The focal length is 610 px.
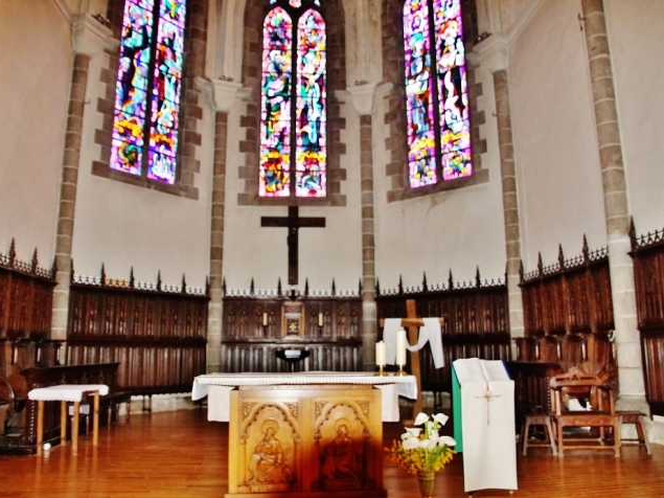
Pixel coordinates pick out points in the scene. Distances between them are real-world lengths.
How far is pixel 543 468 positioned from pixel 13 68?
960 cm

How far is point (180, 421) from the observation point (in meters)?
10.9

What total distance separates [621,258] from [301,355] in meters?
5.81

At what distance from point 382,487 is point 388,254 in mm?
9950

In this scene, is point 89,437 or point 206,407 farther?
point 206,407

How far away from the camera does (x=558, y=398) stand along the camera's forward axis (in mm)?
7284

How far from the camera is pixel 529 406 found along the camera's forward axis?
846 cm

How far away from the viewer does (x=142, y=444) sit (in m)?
8.18

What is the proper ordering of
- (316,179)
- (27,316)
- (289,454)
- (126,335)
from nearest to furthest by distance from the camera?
(289,454) < (27,316) < (126,335) < (316,179)

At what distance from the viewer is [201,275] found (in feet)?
46.0

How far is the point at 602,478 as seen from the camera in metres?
5.68

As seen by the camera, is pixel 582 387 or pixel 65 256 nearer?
pixel 582 387

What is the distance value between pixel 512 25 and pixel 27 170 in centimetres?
971

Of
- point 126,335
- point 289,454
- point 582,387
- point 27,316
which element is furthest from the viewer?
point 126,335

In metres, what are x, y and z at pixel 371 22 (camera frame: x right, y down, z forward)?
(1.01, -5.74, 15.41)

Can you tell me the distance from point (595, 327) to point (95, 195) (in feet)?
31.8

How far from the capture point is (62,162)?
11790mm

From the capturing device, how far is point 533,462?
6.56 meters

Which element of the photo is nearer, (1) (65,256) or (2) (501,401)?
(2) (501,401)

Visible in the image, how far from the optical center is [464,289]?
1301cm

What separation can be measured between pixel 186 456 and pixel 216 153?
29.0 feet

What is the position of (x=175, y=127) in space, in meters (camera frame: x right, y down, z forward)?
(-3.71, -2.88, 14.45)

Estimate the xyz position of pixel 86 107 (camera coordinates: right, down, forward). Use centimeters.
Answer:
(-505, -291, 1259)
